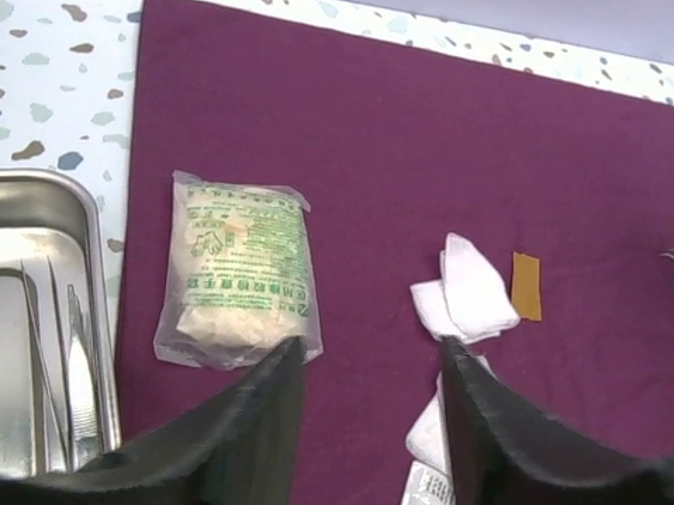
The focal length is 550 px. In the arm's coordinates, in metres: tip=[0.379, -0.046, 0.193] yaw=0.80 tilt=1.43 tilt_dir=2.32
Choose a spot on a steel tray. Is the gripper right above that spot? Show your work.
Steel tray: pixel (30, 386)
Going straight down, the gripper lands at: (261, 472)
Error right in the picture ~ -0.118 m
Error up in the picture ~ 0.032 m
Picture right, in the arm's axes = (cos(yaw), sin(yaw)) = (cos(0.80), sin(0.80)) = (0.697, 0.717)
Picture up, in the arm's axes = (-sin(yaw), cos(yaw)) = (-0.717, 0.697)
Move = error right * picture right + error up * picture up = -0.118 * (0.697, 0.717) + 0.032 * (-0.717, 0.697) = (-0.105, -0.062) m
New position = tip + move = (0.379, -0.046) + (-0.105, -0.062) = (0.274, -0.108) m
Distance to move = sqrt((-0.105)**2 + (-0.062)**2) = 0.122 m
Lined up (within 0.02 m)? 0.122 >= 0.02, so no
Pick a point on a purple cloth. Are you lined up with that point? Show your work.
Purple cloth: pixel (408, 146)
Going straight down, the gripper lands at: (261, 472)
Error right in the picture ~ 0.085 m
Error up in the picture ~ 0.261 m
Picture right, in the arm's axes = (cos(yaw), sin(yaw)) = (cos(0.80), sin(0.80)) = (0.697, 0.717)
Picture up, in the arm's axes = (-sin(yaw), cos(yaw)) = (-0.717, 0.697)
Move = error right * picture right + error up * picture up = 0.085 * (0.697, 0.717) + 0.261 * (-0.717, 0.697) = (-0.128, 0.243) m
New position = tip + move = (0.379, -0.046) + (-0.128, 0.243) = (0.251, 0.197) m
Distance to move = sqrt((-0.128)**2 + 0.243**2) = 0.275 m
Lined up (within 0.02 m)? 0.275 >= 0.02, so no
